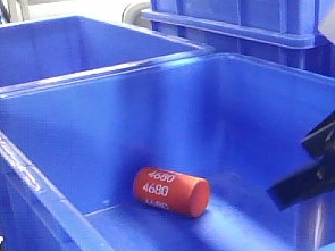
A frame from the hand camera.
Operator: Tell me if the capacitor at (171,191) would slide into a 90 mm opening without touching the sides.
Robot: Yep
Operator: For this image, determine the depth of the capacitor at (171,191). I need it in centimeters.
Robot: Around 63 cm
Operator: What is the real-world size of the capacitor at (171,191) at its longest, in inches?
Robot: Around 4 in
